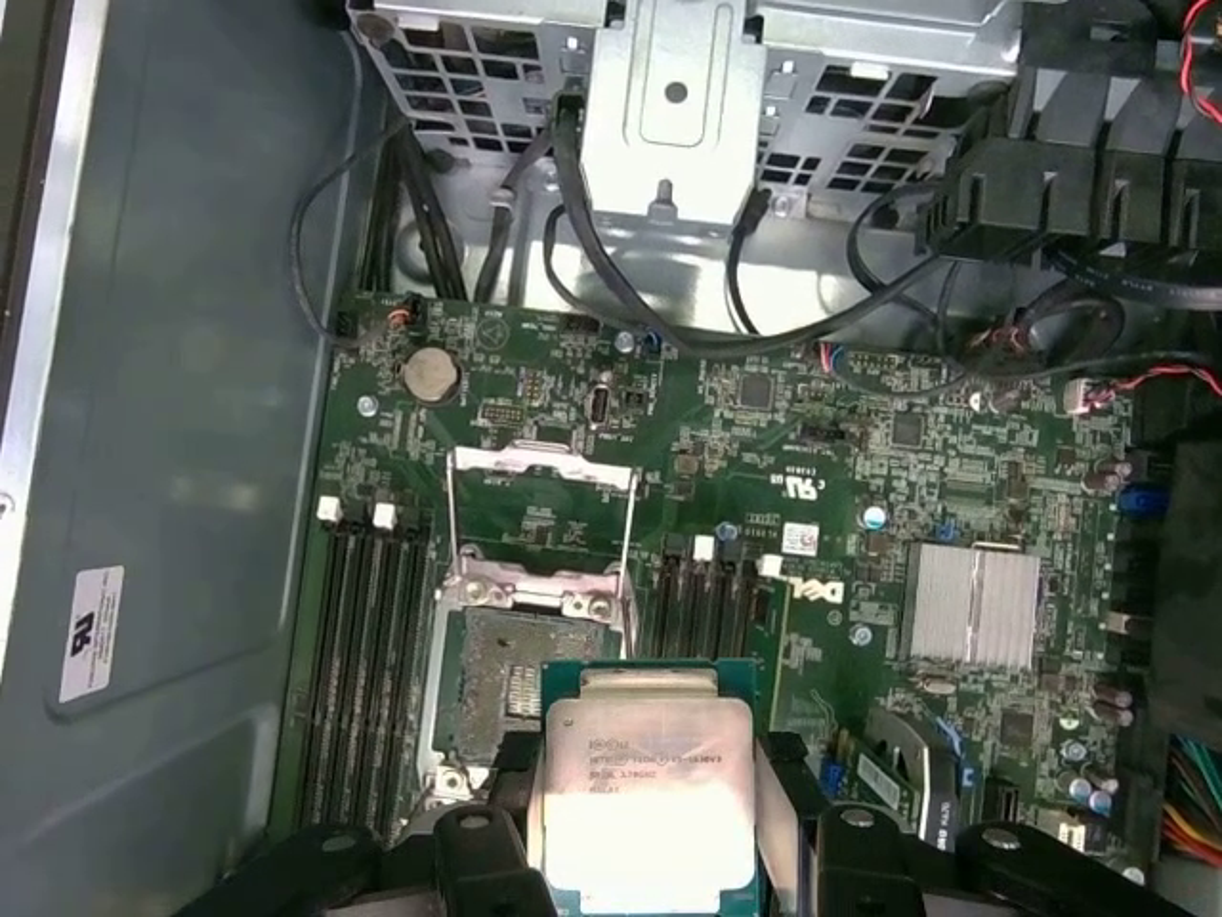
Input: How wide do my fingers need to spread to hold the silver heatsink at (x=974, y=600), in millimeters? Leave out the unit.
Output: 47
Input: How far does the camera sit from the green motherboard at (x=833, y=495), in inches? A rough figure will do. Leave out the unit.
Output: 11
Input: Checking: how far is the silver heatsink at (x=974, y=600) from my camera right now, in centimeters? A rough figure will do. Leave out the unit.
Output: 27
